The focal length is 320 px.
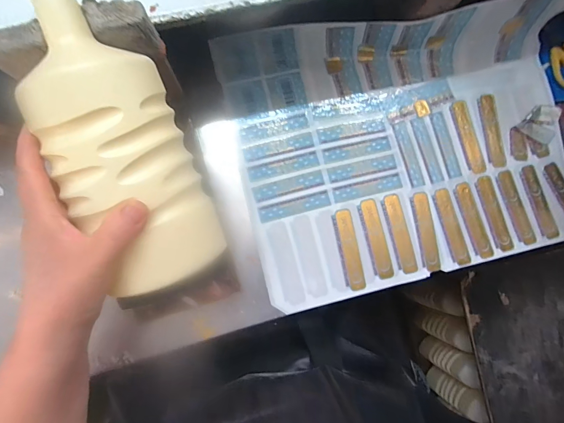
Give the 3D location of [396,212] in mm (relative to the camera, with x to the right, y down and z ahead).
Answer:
(136, 1, 391)

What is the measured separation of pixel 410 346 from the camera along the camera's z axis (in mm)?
948

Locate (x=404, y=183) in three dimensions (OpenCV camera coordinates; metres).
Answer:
(0.147, -0.034, 0.396)

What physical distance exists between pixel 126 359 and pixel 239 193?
0.725ft

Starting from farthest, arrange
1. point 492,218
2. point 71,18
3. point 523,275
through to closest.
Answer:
point 523,275 > point 492,218 > point 71,18

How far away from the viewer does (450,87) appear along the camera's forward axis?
41.5 centimetres

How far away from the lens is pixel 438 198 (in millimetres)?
401

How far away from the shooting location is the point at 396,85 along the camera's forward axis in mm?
409

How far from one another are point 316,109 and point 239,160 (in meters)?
0.11

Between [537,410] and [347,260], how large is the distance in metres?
0.63

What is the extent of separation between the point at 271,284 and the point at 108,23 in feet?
0.94

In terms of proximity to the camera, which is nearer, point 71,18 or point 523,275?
point 71,18

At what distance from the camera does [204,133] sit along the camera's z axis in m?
0.37

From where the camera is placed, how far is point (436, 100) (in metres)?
0.41

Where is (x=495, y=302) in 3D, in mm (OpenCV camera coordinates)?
(428, 183, 665)

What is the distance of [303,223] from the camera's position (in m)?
0.38

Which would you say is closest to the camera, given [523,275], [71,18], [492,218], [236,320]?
[71,18]

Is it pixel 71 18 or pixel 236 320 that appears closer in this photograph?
pixel 71 18

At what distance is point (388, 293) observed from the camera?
1.00m

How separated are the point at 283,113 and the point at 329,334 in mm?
265

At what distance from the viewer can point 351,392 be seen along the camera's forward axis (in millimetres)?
258

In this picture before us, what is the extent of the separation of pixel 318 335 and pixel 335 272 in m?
0.07
